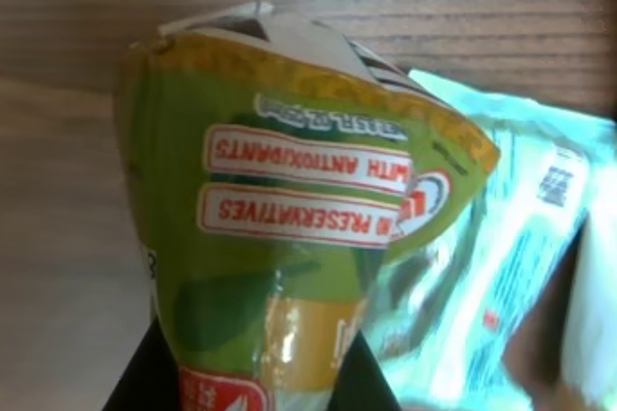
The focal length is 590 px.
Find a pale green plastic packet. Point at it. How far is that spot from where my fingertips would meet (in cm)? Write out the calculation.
Where the fingertips would meet: pixel (231, 337), depth ~ 9.5 cm
Pale green plastic packet: pixel (457, 292), depth ~ 21.4 cm
Ahead = object depth - fingertip depth = 21.4 - 9.5 = 11.9 cm
Right of the fingertips ~ 8.1 cm
Down from the fingertips ~ 2.6 cm
Distance = sqrt(ahead**2 + right**2 + down**2) = sqrt(11.9**2 + 8.1**2 + 2.6**2) = 14.6 cm
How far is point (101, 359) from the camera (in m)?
0.254
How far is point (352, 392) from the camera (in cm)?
6.2
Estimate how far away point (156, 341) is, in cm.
6.8
